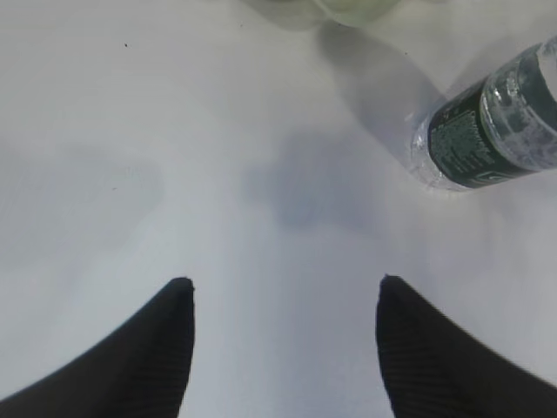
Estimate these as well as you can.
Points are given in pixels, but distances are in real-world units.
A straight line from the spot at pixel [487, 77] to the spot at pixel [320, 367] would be 192 mm long.
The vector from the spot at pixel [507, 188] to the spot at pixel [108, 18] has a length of 294 mm.
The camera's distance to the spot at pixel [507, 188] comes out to 305 mm.
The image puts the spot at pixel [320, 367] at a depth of 267 mm.
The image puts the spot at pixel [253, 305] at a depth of 266 mm.
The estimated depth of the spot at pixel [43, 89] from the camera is 265 mm.
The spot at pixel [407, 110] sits 302 mm from the camera.
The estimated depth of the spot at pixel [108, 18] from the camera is 278 mm.
